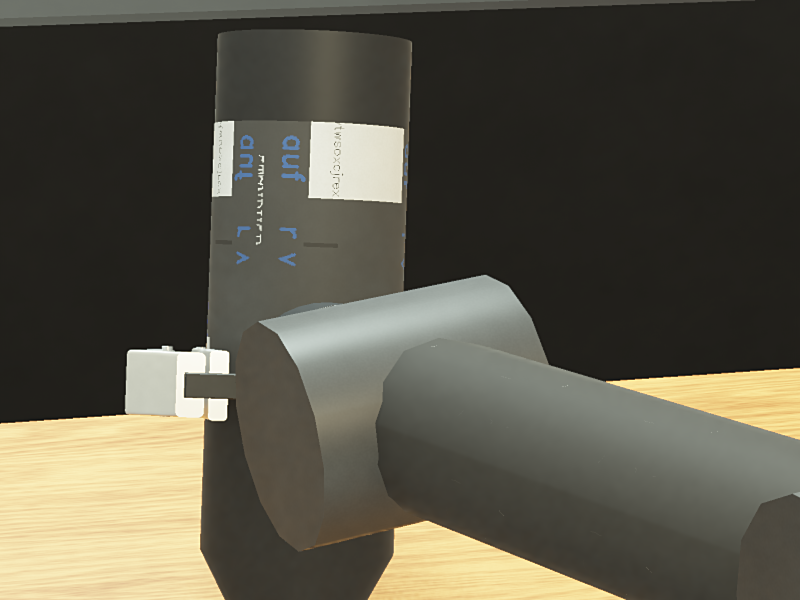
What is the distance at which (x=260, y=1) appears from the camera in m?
1.83

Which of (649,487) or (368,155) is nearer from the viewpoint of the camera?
(649,487)

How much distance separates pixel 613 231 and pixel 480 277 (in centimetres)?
105.0

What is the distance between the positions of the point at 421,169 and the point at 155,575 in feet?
2.30

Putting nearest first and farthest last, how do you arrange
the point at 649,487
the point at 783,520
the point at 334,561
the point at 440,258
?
the point at 783,520, the point at 649,487, the point at 334,561, the point at 440,258

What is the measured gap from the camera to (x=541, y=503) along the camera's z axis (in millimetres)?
844

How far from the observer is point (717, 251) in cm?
205.5

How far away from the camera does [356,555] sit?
1.17 meters

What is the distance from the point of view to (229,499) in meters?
1.17

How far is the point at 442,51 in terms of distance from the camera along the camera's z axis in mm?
1874

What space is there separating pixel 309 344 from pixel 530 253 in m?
1.10

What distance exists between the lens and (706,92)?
1951 millimetres

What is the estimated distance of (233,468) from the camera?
1171 millimetres

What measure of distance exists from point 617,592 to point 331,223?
36.1 centimetres

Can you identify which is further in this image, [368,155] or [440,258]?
[440,258]

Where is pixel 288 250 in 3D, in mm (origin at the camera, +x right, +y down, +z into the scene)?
(-49, -22, 1161)

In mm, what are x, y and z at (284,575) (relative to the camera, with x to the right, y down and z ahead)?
(-51, 121, 1165)

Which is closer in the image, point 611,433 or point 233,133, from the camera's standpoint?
point 611,433

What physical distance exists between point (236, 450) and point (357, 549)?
0.226ft

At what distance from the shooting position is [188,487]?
133.9cm

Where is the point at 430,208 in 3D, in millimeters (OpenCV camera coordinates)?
(23, -68, 1964)

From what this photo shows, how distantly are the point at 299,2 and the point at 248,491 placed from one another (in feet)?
2.39

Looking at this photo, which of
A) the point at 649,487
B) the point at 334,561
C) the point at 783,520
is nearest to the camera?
the point at 783,520
